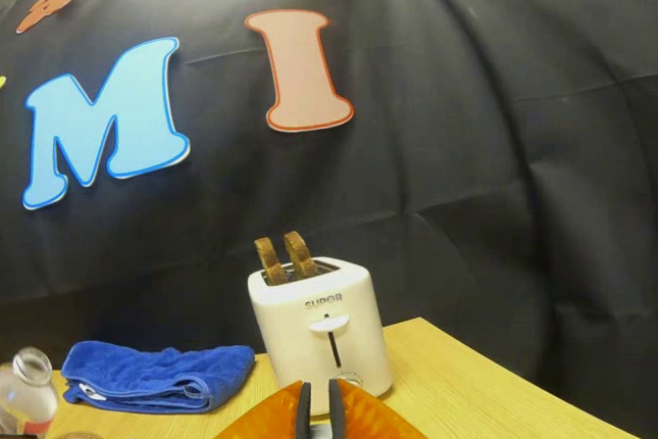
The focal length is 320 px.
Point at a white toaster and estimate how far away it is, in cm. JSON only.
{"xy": [316, 311], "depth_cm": 27.9}
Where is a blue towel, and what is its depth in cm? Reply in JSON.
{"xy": [125, 380], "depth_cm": 38.0}
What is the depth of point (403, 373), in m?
0.353
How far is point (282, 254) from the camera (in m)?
0.524
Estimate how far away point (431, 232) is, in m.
0.537
